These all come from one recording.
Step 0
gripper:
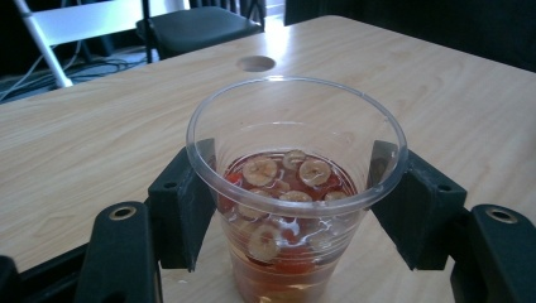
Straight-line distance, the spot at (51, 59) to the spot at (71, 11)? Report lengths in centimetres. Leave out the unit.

25.3

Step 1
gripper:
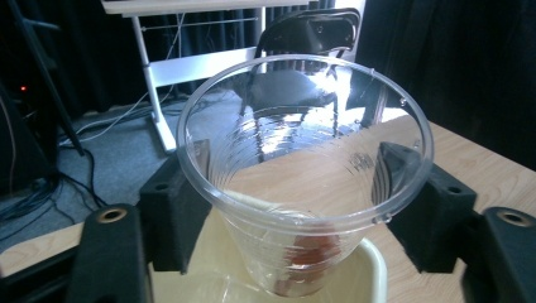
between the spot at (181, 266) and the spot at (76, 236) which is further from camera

spot at (76, 236)

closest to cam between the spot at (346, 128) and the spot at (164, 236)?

spot at (164, 236)

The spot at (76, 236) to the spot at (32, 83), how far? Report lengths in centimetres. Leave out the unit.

135.0

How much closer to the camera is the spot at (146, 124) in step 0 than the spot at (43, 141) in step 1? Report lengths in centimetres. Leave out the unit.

105.8

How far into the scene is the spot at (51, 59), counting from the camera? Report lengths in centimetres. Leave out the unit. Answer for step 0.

132.0

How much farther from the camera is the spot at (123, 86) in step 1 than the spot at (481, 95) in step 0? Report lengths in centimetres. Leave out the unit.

155.3

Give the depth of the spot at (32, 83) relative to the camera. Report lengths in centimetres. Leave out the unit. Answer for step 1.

129.7

